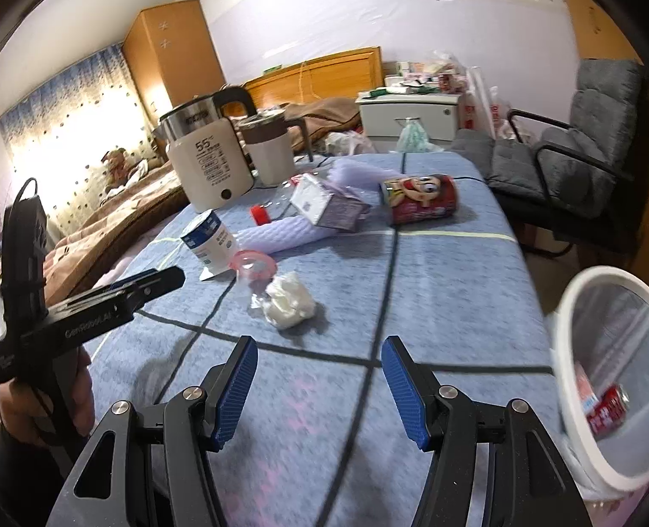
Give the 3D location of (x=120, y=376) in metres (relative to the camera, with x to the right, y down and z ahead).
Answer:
(-0.217, 0.117, 0.194)

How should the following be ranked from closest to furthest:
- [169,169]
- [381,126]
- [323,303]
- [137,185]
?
[323,303] < [381,126] < [137,185] < [169,169]

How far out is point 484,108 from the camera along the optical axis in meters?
0.805

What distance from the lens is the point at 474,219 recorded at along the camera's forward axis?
10.51 inches

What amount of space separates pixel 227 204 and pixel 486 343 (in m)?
0.450

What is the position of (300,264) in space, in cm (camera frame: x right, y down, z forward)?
(-2.5, 0.1, 27.1)

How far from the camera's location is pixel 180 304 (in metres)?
0.267

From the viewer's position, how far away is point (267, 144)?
41.7 centimetres

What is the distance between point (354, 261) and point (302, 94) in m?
1.549

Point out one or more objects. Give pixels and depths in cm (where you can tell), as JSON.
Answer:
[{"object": "bin", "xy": [573, 314]}, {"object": "plastic cup", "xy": [254, 267], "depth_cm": 24.1}, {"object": "tissue wad", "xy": [290, 306], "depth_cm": 19.8}]

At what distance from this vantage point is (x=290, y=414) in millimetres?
152

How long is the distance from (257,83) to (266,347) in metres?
1.964

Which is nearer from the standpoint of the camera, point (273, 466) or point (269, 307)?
point (273, 466)

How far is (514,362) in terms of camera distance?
13.9 cm

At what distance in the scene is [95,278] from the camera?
0.441 metres

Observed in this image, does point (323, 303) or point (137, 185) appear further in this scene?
point (137, 185)

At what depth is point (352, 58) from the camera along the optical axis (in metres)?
1.077

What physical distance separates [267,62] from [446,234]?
1.940 metres
